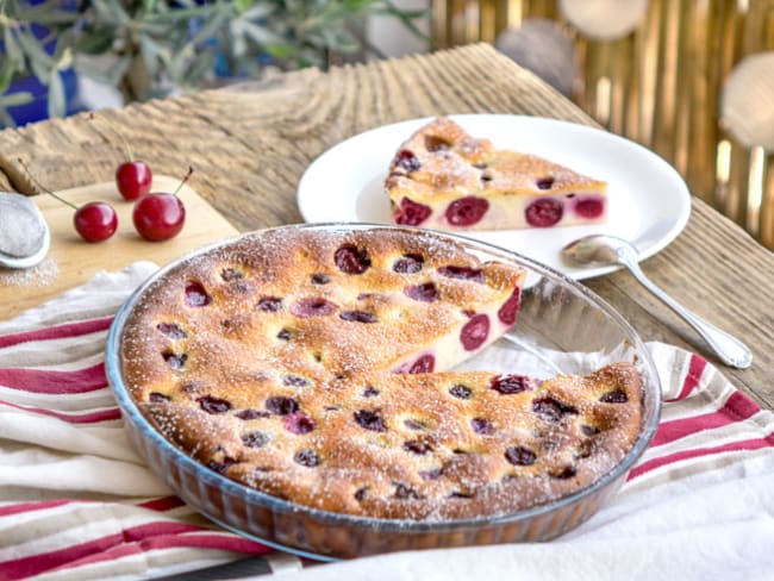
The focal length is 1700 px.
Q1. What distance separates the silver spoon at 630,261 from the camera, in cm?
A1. 100.4 cm from the camera.

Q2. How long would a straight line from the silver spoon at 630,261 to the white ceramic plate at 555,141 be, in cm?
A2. Looks like 19.6 cm.

